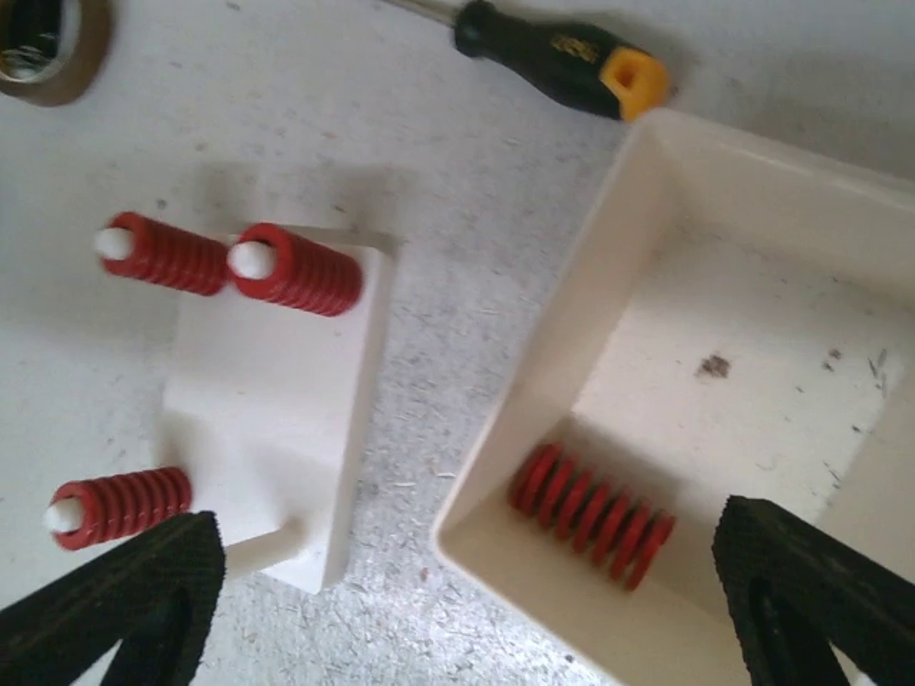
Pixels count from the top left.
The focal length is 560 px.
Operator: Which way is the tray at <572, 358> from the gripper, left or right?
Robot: Pretty sure it's right.
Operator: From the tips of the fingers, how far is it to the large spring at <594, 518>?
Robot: 4.3 in in a straight line.
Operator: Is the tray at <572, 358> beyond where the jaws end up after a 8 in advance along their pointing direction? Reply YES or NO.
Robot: NO
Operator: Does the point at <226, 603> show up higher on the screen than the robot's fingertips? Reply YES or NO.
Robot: NO.
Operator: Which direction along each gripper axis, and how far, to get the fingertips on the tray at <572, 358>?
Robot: Measured from the fingertips in the tool frame, the tray at <572, 358> lies 1.5 in to the right, 0.8 in down and 4.0 in forward.
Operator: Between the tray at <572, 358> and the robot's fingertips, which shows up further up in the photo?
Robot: The tray at <572, 358> is further up in the photo.
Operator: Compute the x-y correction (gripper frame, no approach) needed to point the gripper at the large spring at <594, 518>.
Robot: Go 1.8 in to the right and 2.7 in down.
